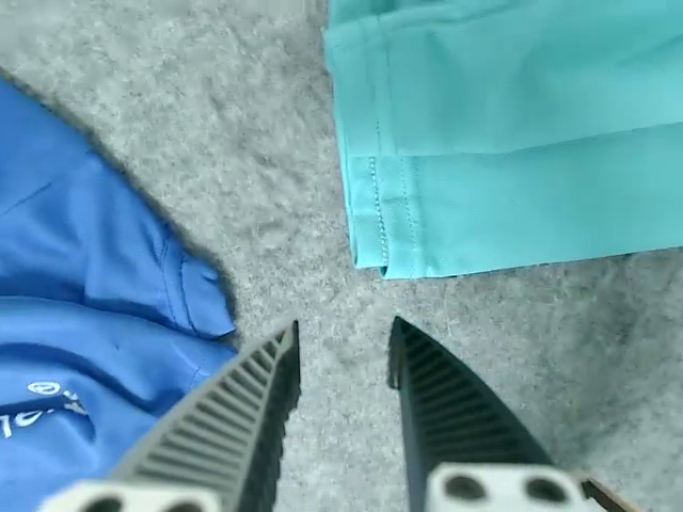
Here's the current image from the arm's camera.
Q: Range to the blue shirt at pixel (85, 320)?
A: 203 millimetres.
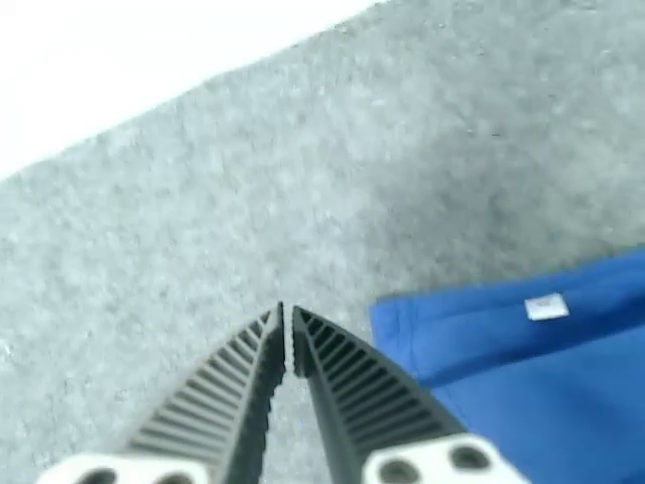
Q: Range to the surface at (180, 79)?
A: 307 millimetres.
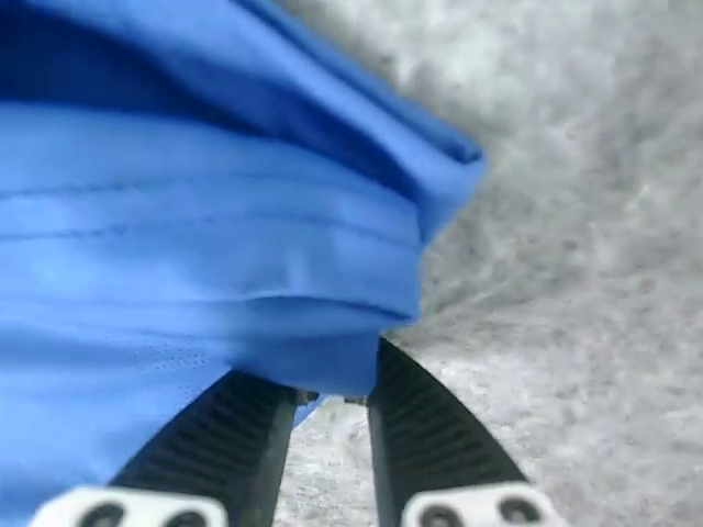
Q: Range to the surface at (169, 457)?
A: 84 millimetres.
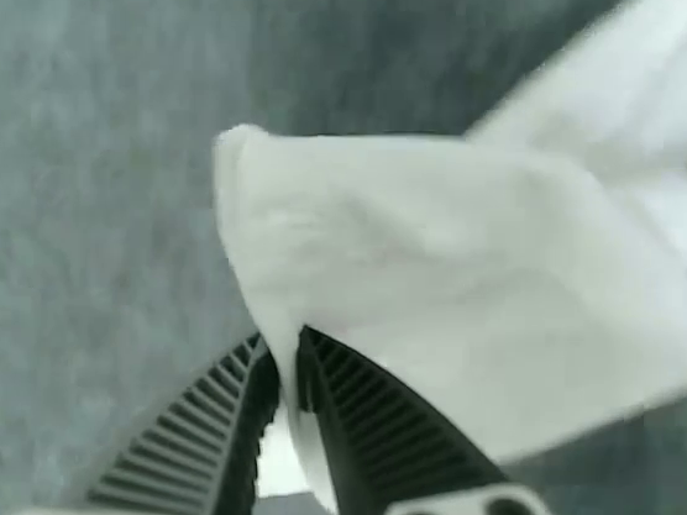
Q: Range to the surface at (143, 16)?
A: 187 millimetres.
